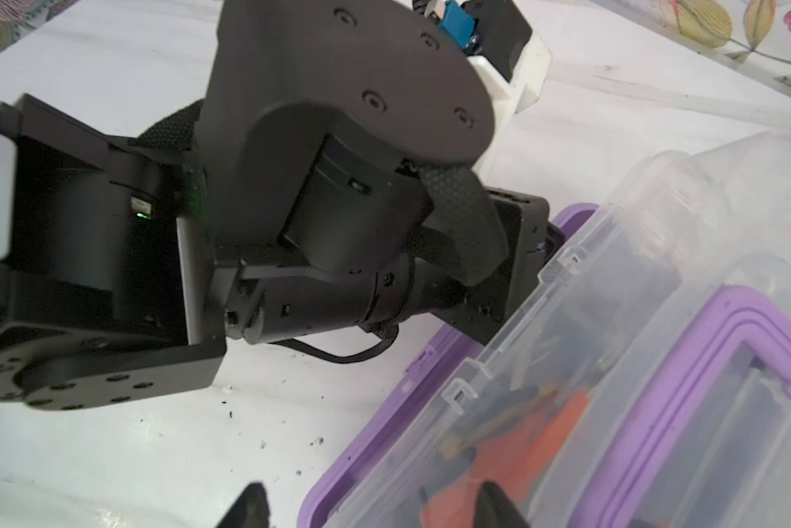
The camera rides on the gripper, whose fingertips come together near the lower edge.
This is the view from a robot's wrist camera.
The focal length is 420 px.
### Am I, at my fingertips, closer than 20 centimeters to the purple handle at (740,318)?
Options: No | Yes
Yes

